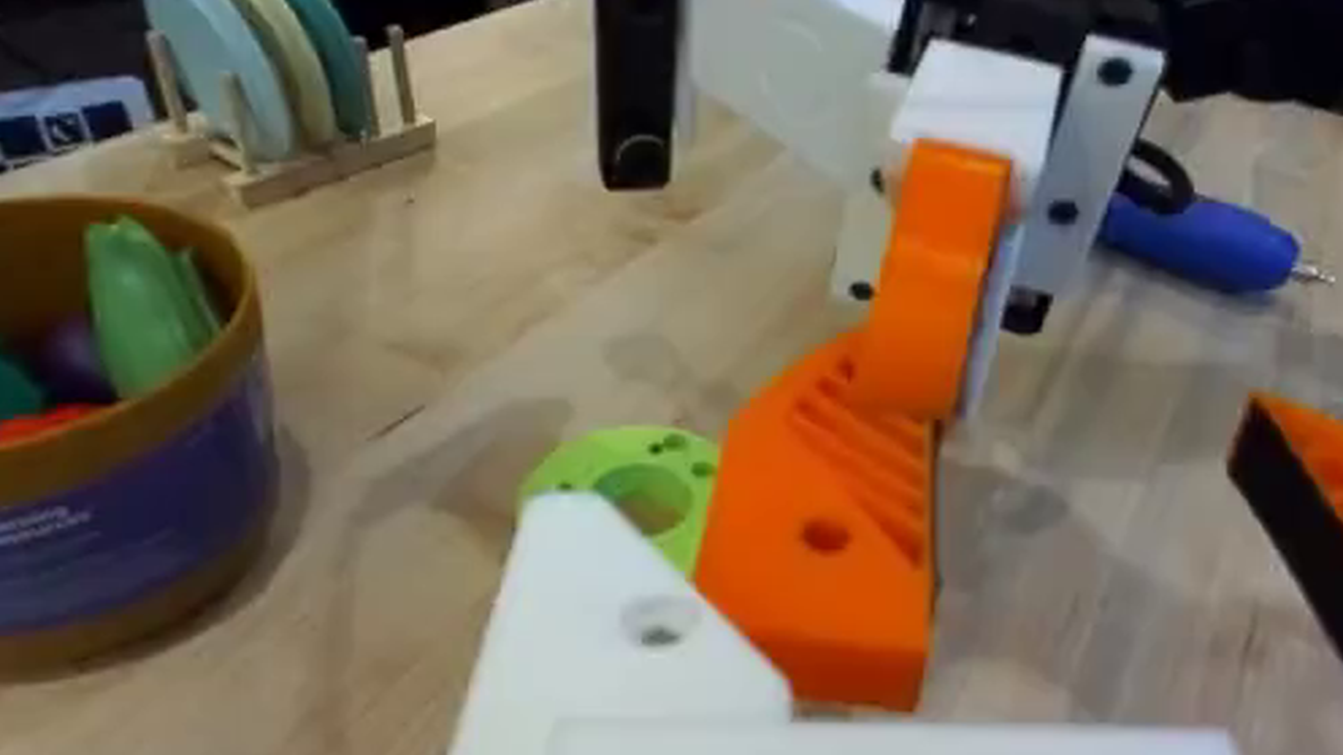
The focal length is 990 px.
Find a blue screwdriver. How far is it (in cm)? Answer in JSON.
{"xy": [1217, 244], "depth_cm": 55.7}
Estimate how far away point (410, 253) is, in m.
0.52
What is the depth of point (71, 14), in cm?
127.7
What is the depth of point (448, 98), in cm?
66.9
